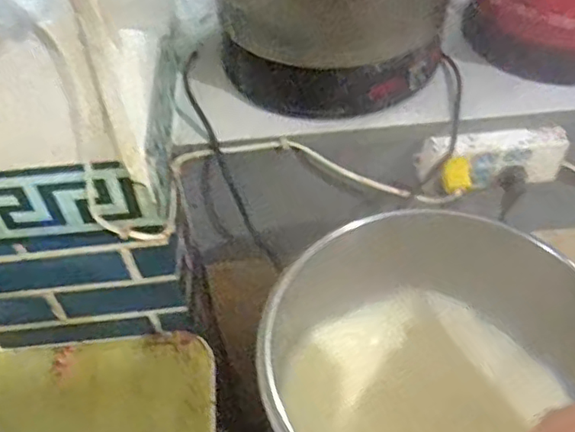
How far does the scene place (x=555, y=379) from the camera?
77.4cm

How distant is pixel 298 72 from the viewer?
0.721 m

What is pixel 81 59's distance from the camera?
0.481 metres

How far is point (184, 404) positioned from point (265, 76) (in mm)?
418

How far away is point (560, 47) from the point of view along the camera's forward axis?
758 millimetres

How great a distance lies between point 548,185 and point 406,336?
11.28 inches

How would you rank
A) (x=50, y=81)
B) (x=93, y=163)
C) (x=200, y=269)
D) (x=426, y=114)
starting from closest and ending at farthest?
(x=50, y=81), (x=93, y=163), (x=426, y=114), (x=200, y=269)

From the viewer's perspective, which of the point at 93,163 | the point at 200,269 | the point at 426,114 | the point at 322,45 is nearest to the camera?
the point at 93,163

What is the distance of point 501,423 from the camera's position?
79.4cm

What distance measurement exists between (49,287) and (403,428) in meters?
0.494

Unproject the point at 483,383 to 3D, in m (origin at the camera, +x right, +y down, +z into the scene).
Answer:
(0.259, 0.222, 0.807)

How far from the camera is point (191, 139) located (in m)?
0.744

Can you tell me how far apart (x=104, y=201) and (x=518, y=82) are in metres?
0.584

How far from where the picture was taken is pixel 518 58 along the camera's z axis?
31.79 inches

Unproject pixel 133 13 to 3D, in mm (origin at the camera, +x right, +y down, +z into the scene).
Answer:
(-124, -163, 483)

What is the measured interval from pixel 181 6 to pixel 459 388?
2.130 ft

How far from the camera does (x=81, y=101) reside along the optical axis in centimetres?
51.3

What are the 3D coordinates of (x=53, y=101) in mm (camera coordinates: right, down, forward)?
(-201, -98, 513)

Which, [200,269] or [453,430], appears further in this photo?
[200,269]

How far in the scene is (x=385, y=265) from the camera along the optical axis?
2.669 feet

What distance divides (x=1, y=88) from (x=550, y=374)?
0.708 metres

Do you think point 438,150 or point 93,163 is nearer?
point 93,163
